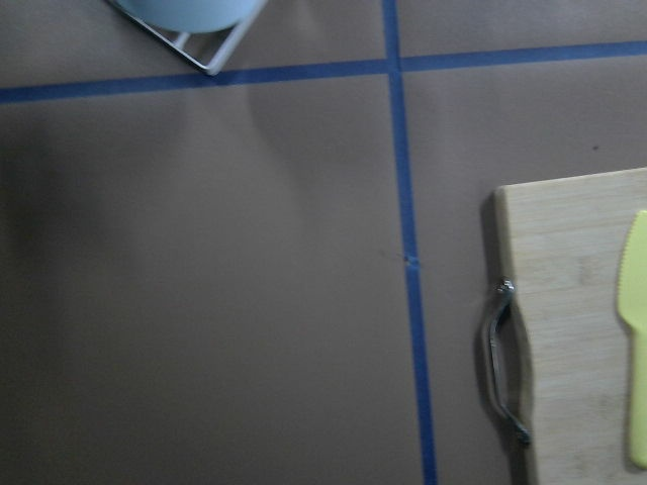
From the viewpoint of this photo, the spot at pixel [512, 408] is 0.327 meters away.
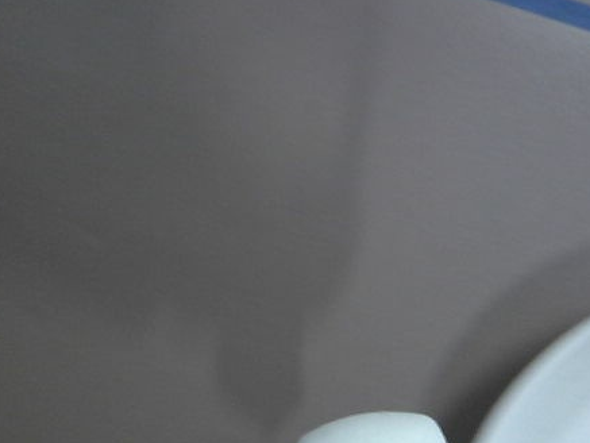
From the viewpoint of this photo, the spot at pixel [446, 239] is 0.250 meters away.
